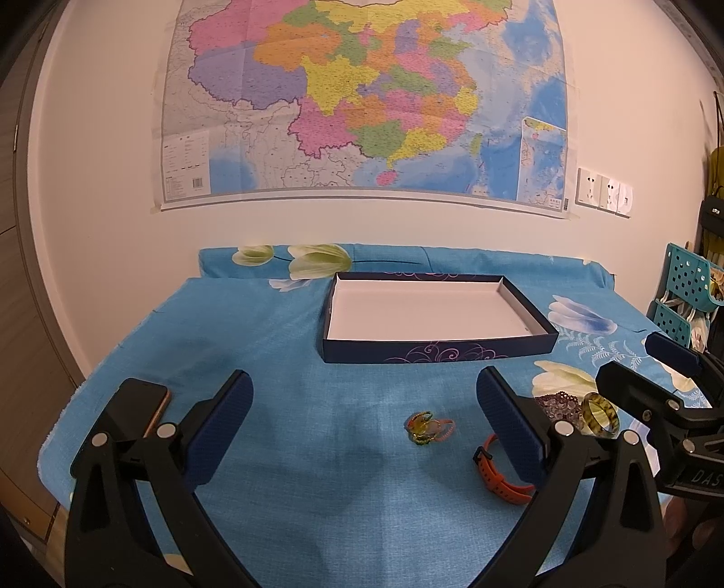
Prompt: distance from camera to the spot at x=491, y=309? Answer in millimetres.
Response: About 409 millimetres.

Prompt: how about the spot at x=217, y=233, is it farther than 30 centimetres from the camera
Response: yes

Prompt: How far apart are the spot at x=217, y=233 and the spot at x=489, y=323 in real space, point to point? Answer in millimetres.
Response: They're about 543 millimetres apart.

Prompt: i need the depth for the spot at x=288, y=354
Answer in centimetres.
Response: About 30.6 centimetres.

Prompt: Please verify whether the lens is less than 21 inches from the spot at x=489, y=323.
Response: yes

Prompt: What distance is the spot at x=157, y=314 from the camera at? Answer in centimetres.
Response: I'd say 35.5 centimetres.

